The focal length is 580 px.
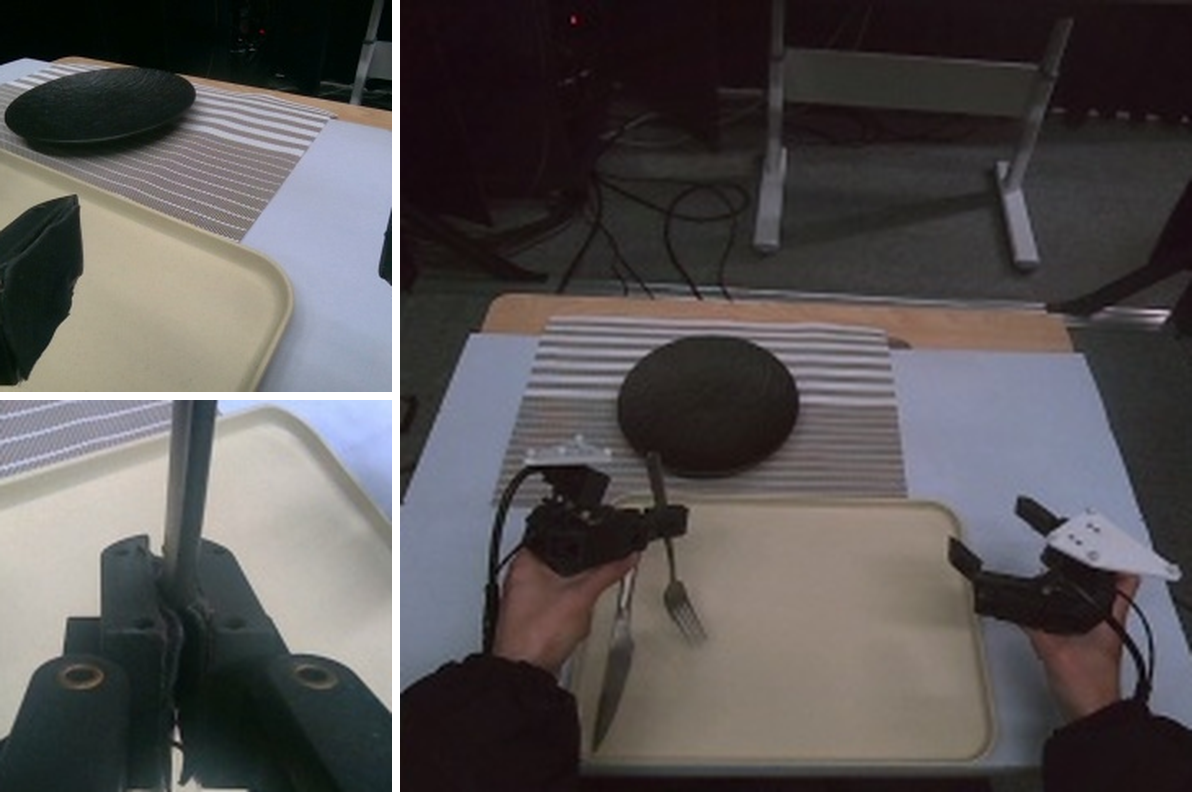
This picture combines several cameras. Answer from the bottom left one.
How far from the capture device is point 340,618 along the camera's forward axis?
0.316m

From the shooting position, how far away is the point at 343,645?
30.7cm

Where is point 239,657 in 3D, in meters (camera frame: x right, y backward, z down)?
(0.006, -0.083, 0.009)

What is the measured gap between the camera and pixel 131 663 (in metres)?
0.082

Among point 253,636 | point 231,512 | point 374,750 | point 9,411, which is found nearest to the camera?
point 374,750

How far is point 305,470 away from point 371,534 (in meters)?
0.056

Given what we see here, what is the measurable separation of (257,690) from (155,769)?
0.80 inches

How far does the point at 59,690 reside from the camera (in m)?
0.069

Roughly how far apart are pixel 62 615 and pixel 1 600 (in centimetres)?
2.4

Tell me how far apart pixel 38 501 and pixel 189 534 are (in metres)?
0.161

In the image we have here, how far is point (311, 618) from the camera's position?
0.303 meters

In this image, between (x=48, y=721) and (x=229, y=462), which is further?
(x=229, y=462)

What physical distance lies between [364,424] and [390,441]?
27 millimetres

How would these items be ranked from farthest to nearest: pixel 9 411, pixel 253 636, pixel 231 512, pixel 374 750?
pixel 231 512 > pixel 9 411 > pixel 253 636 > pixel 374 750

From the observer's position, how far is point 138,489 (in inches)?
10.76

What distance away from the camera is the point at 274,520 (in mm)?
324

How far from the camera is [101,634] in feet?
0.267

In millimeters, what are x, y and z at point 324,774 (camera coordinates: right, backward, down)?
(12, -60, 18)

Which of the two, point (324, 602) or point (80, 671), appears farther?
point (324, 602)

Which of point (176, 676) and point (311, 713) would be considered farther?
point (176, 676)

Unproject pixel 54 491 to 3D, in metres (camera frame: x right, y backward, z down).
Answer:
(-0.061, -0.240, -0.045)

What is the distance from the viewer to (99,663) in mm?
75
